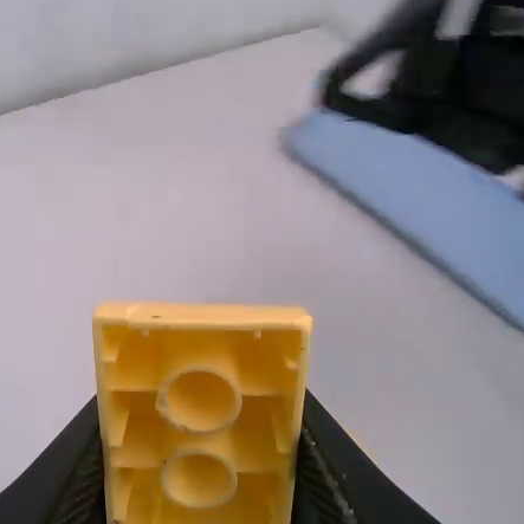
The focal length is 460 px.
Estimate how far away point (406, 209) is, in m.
0.569
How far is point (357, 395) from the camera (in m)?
0.382
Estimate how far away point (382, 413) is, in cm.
37.8
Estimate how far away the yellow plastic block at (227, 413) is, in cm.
7.5
